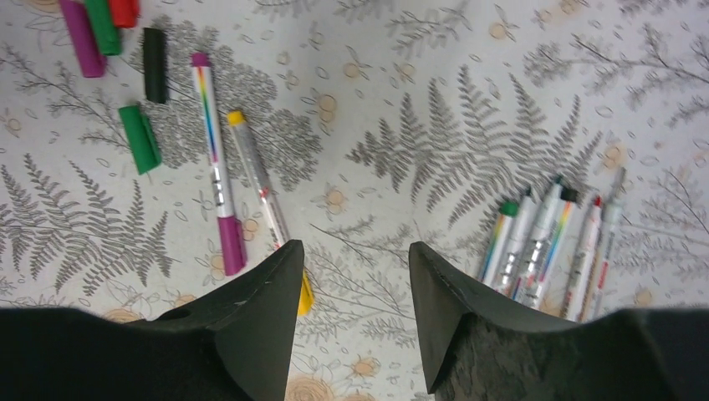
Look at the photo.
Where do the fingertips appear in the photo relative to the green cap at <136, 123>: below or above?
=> The fingertips appear below the green cap at <136, 123> in the photo.
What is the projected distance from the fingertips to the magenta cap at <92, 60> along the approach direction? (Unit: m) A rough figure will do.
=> 0.12 meters more.
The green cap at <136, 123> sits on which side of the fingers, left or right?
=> Easy: left.
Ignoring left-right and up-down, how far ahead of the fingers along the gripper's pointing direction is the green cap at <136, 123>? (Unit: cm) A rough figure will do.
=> Around 10 centimeters to go.
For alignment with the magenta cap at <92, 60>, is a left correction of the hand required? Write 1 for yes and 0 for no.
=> 1
